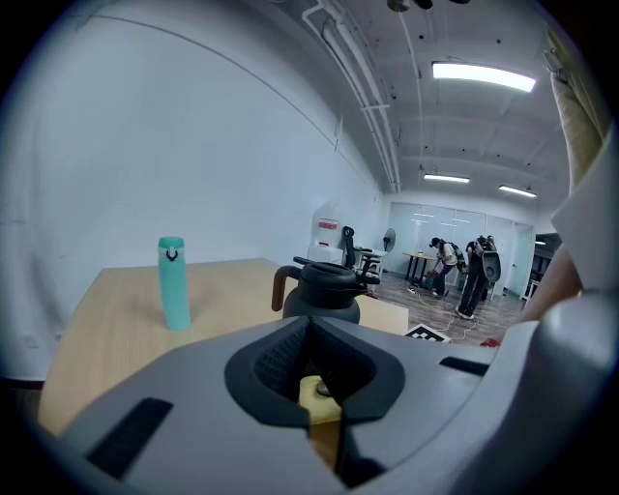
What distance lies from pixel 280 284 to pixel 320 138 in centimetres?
183.1

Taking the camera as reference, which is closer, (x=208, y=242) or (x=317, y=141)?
(x=208, y=242)

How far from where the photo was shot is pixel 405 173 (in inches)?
181.13

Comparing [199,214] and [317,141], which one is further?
[317,141]

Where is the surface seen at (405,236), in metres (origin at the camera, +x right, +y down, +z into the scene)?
(3.461, -0.278, 4.723)

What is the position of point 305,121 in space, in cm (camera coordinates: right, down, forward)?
(-4.4, -129.0, 127.5)

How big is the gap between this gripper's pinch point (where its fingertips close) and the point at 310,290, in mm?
118

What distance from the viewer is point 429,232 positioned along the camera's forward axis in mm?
4227

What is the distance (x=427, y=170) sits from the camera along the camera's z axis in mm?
3888

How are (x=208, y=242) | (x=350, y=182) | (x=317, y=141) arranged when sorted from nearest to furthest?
(x=208, y=242)
(x=317, y=141)
(x=350, y=182)

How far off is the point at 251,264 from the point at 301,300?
784mm

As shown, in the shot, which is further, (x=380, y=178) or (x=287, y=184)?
(x=380, y=178)

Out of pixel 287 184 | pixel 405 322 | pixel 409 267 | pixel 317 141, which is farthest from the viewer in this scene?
pixel 409 267

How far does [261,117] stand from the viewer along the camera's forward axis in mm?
902

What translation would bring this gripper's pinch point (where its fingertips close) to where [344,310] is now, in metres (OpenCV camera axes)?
(0.049, 0.053, 0.109)

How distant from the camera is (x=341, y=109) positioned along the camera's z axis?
1.817 meters

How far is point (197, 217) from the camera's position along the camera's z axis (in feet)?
2.388

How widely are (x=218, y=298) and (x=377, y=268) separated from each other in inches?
113.85

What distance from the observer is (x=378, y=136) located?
6.961ft

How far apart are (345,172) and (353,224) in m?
1.017

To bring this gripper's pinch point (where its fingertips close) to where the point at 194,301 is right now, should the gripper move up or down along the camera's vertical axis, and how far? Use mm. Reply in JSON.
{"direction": "down", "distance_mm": 142}

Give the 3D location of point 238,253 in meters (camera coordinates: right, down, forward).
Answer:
(-0.506, 0.069, 0.988)

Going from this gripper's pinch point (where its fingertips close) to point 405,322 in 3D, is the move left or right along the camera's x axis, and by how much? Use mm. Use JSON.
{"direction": "right", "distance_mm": 353}

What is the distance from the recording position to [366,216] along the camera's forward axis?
3450 mm

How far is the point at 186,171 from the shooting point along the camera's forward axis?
62.2 centimetres

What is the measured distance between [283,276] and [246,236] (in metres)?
0.831

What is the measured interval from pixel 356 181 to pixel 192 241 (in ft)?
8.954
